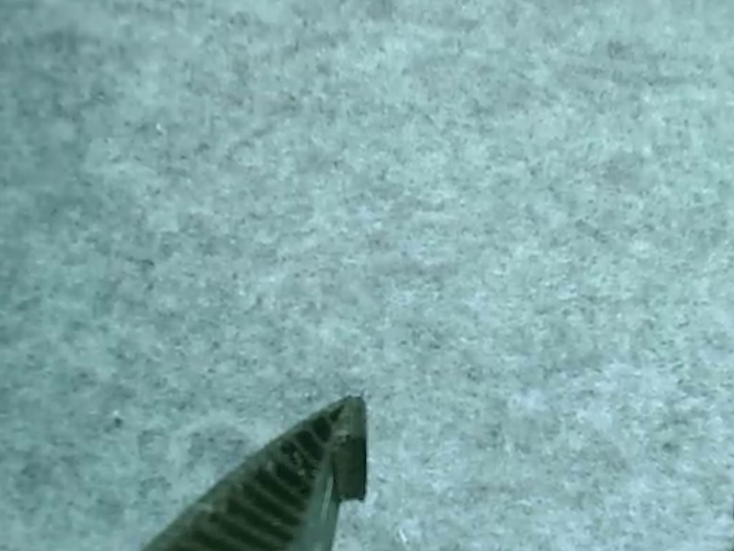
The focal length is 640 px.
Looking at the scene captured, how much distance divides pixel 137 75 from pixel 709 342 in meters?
0.155

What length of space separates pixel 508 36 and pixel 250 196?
0.260 ft

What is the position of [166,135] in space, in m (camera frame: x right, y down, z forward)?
(-0.048, -0.034, 0.160)

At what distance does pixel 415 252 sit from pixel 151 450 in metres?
0.075

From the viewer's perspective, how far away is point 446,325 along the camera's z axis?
0.152m

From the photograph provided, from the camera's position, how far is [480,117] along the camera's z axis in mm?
163

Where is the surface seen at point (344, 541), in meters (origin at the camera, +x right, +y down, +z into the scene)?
(-0.005, 0.059, 0.141)

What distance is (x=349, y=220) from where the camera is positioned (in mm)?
156

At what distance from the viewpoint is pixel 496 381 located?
0.490ft

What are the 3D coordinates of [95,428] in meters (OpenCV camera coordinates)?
(-0.059, 0.034, 0.145)

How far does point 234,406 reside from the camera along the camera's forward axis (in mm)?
147

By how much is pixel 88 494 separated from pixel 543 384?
104 mm

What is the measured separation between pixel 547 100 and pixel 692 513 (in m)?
0.107

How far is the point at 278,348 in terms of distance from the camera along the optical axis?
0.150 m

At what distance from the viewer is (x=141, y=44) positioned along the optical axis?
0.539ft

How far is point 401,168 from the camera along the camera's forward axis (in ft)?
0.523

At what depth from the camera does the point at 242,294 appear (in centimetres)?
15.2

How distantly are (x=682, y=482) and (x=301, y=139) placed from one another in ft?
0.402
